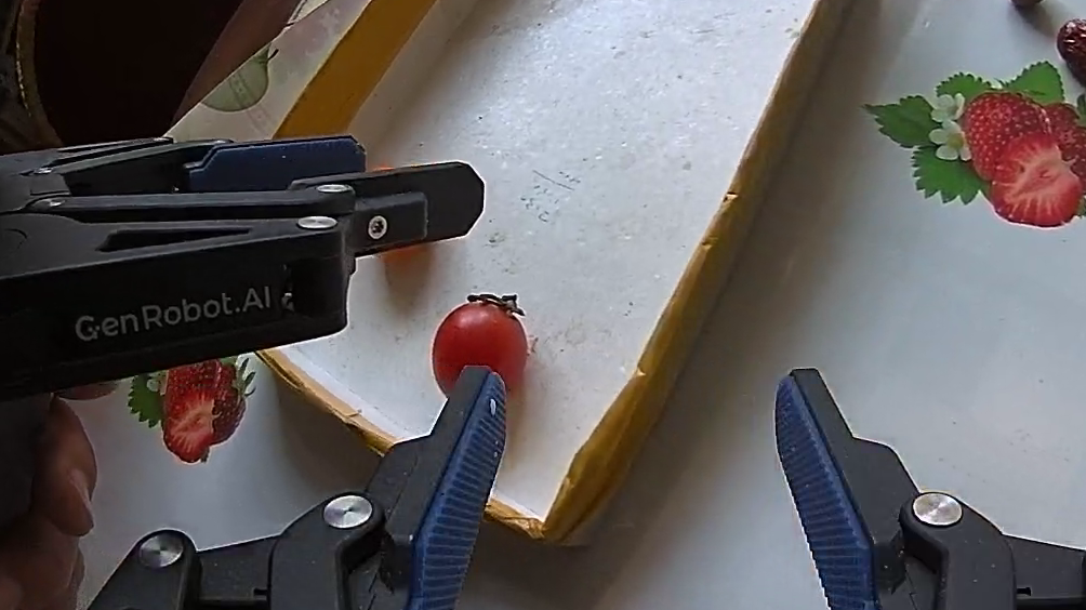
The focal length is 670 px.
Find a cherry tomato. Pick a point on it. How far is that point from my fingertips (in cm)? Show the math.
Where the fingertips would meet: pixel (642, 395), depth ≈ 12.9 cm
Cherry tomato: pixel (484, 333), depth ≈ 19.5 cm
Ahead = object depth − fingertip depth = 19.5 − 12.9 = 6.6 cm
Right of the fingertips ≈ -4.7 cm
Down from the fingertips ≈ 0.0 cm
Distance = √(ahead² + right² + down²) = √(6.6² + (-4.7)² + 0.0²) = 8.1 cm
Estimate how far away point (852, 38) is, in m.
0.251
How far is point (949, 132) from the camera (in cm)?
21.8
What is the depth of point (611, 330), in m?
0.212
